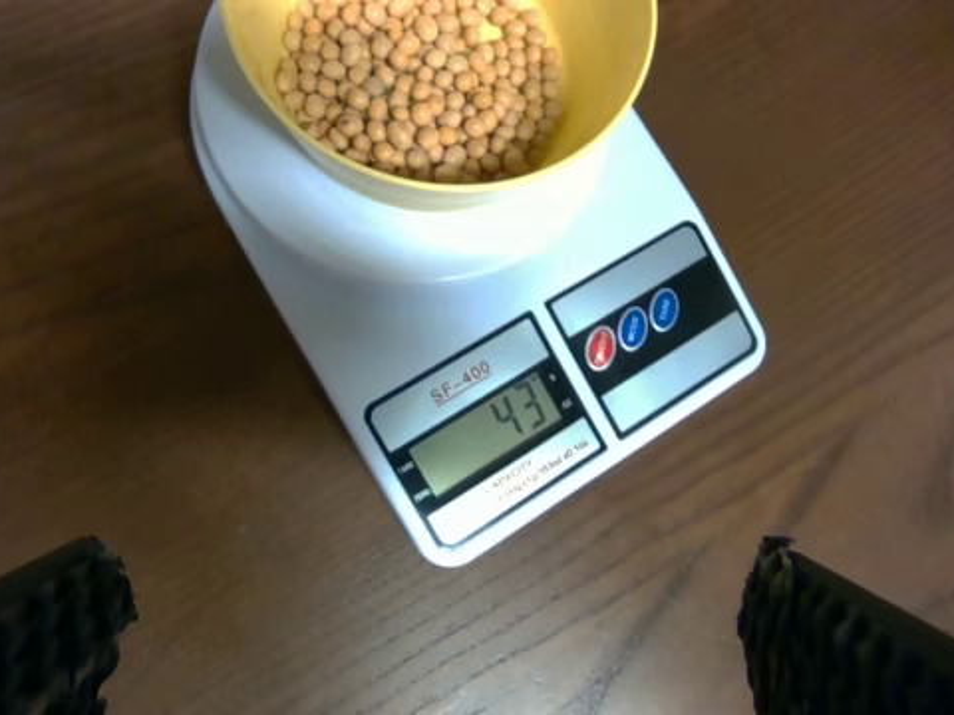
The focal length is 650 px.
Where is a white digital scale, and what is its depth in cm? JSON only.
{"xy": [525, 326], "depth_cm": 22.3}
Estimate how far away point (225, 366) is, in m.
0.229
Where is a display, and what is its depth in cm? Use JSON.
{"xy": [495, 428], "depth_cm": 21.9}
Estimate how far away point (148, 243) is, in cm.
23.3
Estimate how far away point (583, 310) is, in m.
0.228
